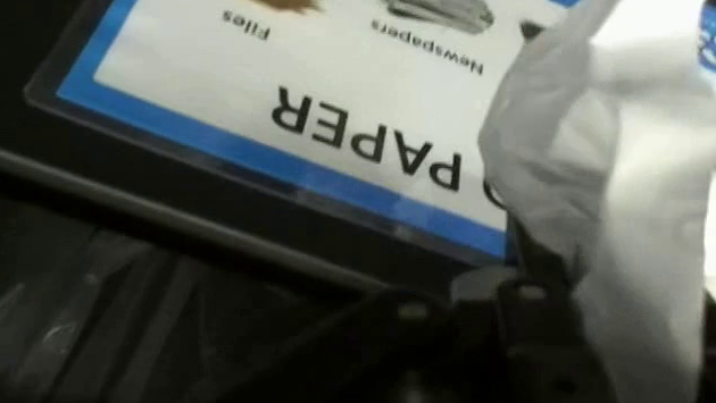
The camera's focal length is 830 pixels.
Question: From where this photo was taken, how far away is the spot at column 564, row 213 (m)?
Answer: About 0.141 m

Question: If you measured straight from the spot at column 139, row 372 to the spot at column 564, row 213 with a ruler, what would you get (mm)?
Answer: About 504 mm

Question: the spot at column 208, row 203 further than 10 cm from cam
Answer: Yes

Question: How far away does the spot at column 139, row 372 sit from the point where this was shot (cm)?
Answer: About 59.5 cm

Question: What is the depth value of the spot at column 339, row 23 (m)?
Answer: About 0.307 m

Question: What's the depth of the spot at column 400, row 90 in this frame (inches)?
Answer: About 11.7 in

